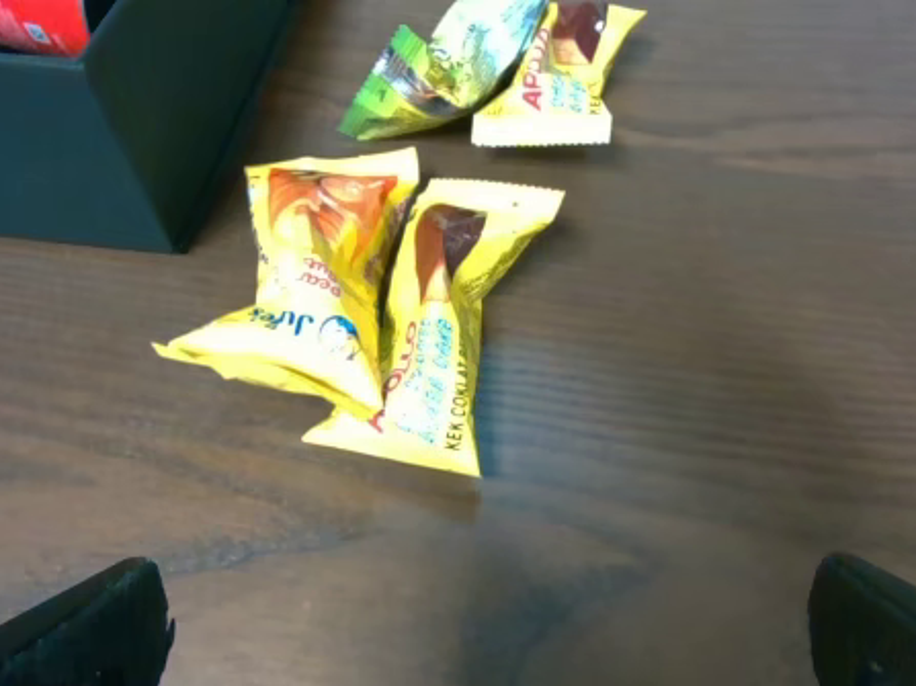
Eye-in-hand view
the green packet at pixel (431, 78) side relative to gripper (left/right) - Left.
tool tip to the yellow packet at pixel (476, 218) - 15.2 centimeters.
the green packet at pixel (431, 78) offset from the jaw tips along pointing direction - 20.8 centimeters.
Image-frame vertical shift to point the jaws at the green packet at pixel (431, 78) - Up.
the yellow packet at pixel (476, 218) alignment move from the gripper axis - Left by 0.1 centimeters, up by 2.4 centimeters.
